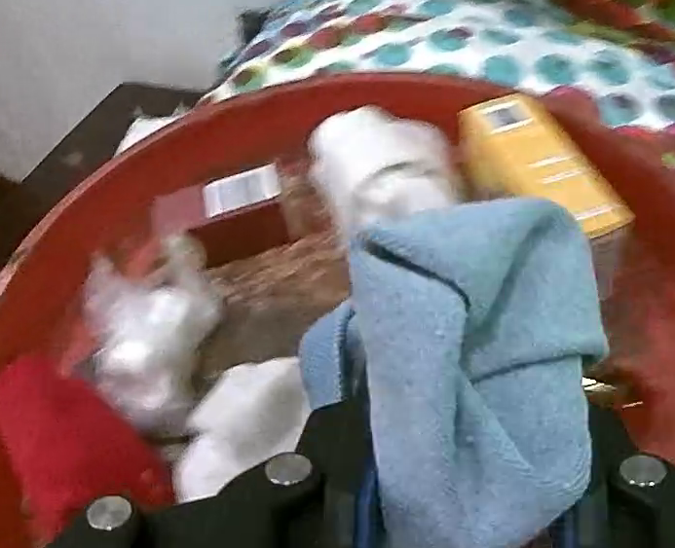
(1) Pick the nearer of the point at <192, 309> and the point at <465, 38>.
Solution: the point at <192, 309>
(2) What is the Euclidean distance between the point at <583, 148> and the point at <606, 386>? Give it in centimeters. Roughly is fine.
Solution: 12 centimetres
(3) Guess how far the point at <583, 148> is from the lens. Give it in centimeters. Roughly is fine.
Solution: 25 centimetres
